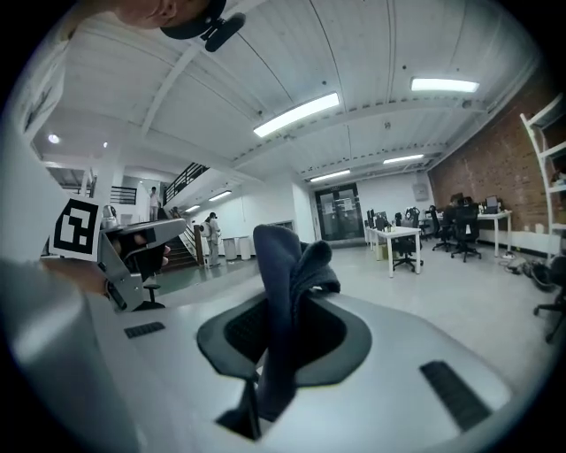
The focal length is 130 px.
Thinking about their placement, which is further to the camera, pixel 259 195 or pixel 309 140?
pixel 259 195

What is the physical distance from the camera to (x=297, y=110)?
1.354m

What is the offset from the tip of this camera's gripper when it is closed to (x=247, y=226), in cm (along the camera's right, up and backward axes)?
(-134.6, -4.4, -434.4)

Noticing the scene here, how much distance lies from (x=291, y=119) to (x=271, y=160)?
6.191 ft

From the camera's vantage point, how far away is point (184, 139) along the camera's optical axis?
74.12 inches

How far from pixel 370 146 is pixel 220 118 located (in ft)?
11.505

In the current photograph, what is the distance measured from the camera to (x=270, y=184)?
4.049 m

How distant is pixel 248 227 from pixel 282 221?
133.5 cm

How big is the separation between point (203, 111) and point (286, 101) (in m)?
1.240

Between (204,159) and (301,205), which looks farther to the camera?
(301,205)

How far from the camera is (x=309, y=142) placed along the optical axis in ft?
8.872

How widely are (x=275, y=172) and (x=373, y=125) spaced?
9.497ft

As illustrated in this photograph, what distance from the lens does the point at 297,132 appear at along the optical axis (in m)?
2.207

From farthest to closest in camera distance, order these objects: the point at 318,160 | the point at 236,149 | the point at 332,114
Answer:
the point at 318,160 > the point at 236,149 > the point at 332,114

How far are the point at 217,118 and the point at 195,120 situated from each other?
1.170 ft

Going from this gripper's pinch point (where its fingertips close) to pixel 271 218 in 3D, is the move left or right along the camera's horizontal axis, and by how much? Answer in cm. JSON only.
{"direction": "left", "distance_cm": 46.6}

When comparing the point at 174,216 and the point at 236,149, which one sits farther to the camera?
the point at 174,216

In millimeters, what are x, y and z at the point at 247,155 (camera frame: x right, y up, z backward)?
(-910, 1569, -2808)

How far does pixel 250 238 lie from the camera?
4317 mm

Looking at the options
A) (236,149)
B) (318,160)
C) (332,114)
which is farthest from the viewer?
(318,160)

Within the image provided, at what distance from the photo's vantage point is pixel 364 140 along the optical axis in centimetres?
265.1

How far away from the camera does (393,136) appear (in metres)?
2.379

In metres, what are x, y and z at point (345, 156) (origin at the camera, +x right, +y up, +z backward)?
(1.704, 1.950, -3.446)

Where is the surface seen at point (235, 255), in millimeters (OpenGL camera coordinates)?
(-1783, -1122, -4417)

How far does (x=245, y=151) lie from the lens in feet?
8.997

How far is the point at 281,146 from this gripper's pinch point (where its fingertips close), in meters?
2.830
